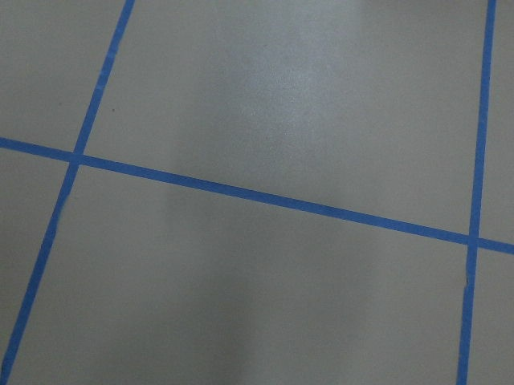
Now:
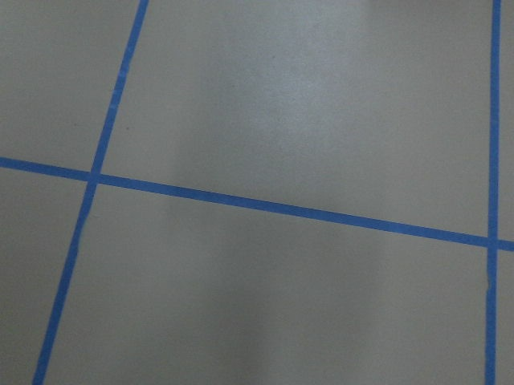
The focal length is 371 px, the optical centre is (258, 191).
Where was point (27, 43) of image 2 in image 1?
out of view
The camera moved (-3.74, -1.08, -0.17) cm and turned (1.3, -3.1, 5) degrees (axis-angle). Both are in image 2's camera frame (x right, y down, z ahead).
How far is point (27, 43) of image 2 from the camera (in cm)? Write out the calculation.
Match in image 1: out of view, so can't triangulate
Estimated depth ≈ 42.0 cm
